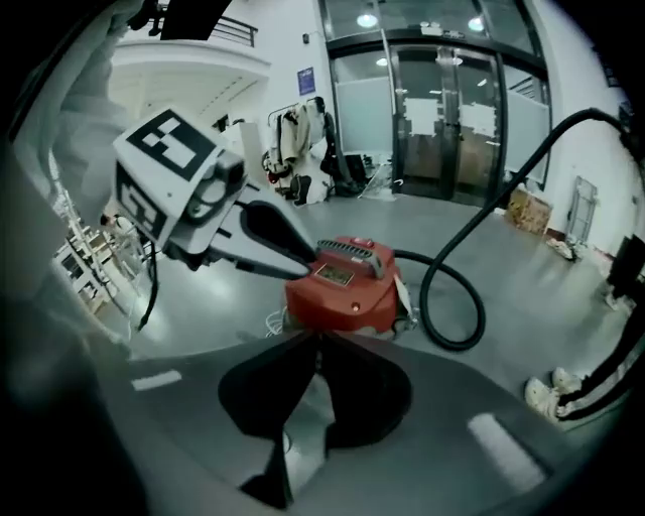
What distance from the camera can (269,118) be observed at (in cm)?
194.8

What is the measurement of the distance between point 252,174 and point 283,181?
23.31 inches

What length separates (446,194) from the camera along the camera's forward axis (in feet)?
6.130

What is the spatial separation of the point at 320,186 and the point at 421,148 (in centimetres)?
160.9

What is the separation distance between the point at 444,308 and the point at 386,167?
7.518 feet

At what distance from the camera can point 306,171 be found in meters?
2.051

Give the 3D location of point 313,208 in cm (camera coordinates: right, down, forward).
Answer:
(-9.7, -58.9, 189.9)

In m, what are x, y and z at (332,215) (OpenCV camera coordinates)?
(0.117, -0.432, 1.650)

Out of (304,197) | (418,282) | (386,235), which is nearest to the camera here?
(418,282)

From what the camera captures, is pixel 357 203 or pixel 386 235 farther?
pixel 357 203

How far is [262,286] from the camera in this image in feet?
3.121

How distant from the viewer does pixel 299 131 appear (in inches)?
66.34

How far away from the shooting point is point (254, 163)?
241.2cm

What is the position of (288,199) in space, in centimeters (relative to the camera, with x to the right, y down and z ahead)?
(-54.2, -91.3, 241.1)

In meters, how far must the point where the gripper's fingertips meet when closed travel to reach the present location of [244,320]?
0.829

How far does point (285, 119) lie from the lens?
1.712 metres

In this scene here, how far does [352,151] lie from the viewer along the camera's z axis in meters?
2.211

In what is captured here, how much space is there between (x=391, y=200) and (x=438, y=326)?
1.780 m

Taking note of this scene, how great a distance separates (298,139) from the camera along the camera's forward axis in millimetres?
1754

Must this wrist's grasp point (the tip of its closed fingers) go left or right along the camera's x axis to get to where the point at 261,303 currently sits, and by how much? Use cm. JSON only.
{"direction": "left", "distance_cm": 34.7}

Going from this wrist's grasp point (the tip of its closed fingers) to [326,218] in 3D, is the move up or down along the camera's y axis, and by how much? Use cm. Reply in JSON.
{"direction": "up", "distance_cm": 43.7}

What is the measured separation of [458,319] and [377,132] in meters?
2.548

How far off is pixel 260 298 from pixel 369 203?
171.3cm

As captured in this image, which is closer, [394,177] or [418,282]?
[418,282]

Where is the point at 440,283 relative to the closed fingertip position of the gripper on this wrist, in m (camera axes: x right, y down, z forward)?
(0.682, 0.114, 0.619)

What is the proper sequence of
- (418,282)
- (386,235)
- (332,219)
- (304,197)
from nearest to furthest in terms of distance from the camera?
1. (418,282)
2. (386,235)
3. (332,219)
4. (304,197)
